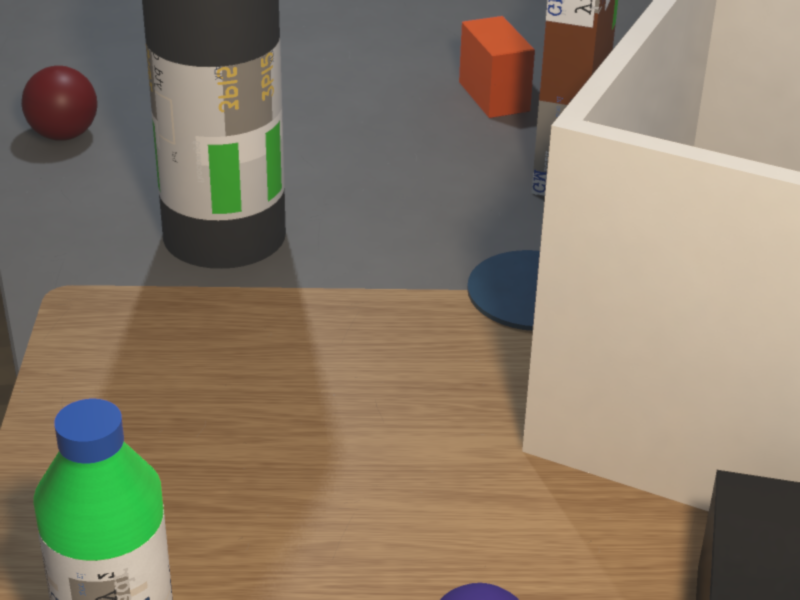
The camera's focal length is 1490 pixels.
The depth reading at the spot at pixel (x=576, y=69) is 41.4in.
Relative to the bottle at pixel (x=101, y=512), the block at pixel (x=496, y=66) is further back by 20.3in.
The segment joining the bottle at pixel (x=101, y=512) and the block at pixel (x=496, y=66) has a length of 24.6in.
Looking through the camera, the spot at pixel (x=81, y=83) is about 45.2in away.
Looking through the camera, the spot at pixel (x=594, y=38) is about 40.8in away.
